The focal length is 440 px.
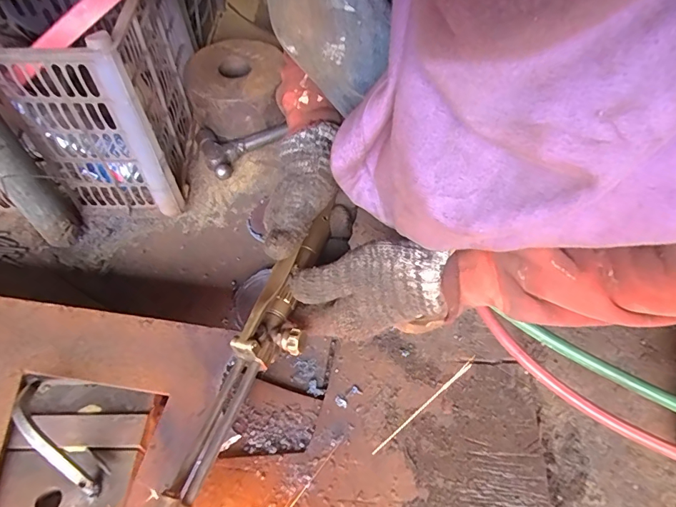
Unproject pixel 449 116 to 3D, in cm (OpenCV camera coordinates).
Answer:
(5.4, -6.7, 21.2)

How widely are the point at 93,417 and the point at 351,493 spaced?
0.25m

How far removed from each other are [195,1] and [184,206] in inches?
14.85

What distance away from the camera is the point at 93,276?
560 mm

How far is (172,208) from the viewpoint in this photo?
1.959 ft

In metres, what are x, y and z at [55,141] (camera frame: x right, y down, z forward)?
(-0.339, -0.135, 0.527)

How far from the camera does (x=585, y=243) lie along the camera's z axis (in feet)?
0.76

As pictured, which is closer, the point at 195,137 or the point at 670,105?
the point at 670,105

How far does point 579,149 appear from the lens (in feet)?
0.55

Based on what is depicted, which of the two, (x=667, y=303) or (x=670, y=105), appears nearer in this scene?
(x=670, y=105)

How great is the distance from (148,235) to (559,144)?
55.5 cm

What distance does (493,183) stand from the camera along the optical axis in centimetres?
22.5

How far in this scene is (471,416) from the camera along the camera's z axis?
452 mm

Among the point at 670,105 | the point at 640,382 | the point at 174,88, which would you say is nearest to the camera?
the point at 670,105

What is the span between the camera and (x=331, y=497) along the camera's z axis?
0.41 m

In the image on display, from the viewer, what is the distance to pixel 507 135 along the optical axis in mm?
186

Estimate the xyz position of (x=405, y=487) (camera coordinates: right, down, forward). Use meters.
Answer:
(0.064, 0.222, 0.416)

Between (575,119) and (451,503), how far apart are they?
371 millimetres

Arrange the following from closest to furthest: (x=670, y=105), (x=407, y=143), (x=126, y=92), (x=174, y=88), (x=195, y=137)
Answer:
(x=670, y=105), (x=407, y=143), (x=126, y=92), (x=174, y=88), (x=195, y=137)

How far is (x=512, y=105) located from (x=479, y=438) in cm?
36.3

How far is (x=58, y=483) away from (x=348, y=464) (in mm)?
255

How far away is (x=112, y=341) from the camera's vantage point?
436 millimetres
